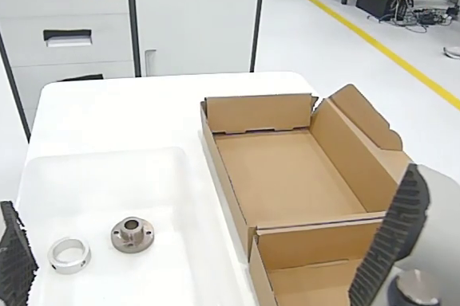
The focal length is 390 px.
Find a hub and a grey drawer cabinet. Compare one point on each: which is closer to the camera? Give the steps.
Hub: pixel (132, 233), depth ≈ 48.8 cm
Grey drawer cabinet: pixel (120, 12), depth ≈ 106.5 cm
Comparison: 48.8 < 106.5
Answer: hub
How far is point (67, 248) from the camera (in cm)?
49.3
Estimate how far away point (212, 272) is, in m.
0.474
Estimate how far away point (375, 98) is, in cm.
234.8
